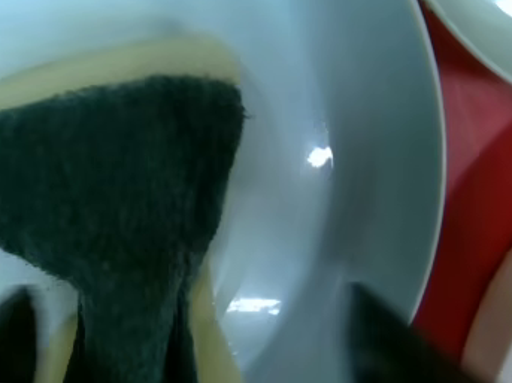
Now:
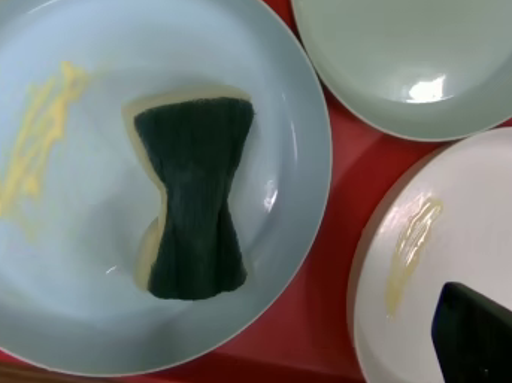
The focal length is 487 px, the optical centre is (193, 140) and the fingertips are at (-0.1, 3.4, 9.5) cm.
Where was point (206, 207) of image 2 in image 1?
[142, 337]
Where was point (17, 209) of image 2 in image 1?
out of view
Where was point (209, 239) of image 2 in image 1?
out of view
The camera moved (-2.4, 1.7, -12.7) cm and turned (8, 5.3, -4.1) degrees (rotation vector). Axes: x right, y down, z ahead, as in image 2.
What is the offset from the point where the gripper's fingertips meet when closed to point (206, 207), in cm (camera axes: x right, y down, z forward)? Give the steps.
Same point in image 1: (142, 337)
Lens distortion: small
With the camera's turn undone = (142, 337) rotated by (-8, -5.3, 4.1) degrees = (73, 419)
Shift in y = 419 - 207 = 212 px
Pixels from centre = 419 - 140 = 279 px
Depth = (focal length · move down - pixels from centre · move ahead) / shift = (487 · 1.7 - 279 · (-12.7)) / 212 = (827.9 - (-3543.3)) / 212 = 4371.2 / 212 = 20.6 cm
Right of the camera = (x - centre x) · depth / focal length = (206 - 193) · 20.6 / 487 = 0.5 cm
Down from the camera = (y - centre y) · depth / focal length = (207 - 140) · 20.6 / 487 = 2.8 cm
From the fingertips = (right, down, depth) - fingertips = (0.5, 2.8, 20.6) - (-0.1, 3.4, 9.5) = (0.6, -0.6, 11.1) cm
Between the fingers? no
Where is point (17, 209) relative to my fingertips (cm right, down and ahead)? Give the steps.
Same point in image 1: out of view, so can't triangulate
Depth ≈ 21.3 cm
Right of the camera = (x - centre x) · depth / focal length = (17 - 193) · 21.3 / 487 = -7.7 cm
Down from the camera = (y - centre y) · depth / focal length = (209 - 140) · 21.3 / 487 = 3.0 cm
From the fingertips = (right, down, depth) - fingertips = (-7.7, 3.0, 21.3) - (-0.1, 3.4, 9.5) = (-7.6, -0.4, 11.8) cm
Between the fingers? no
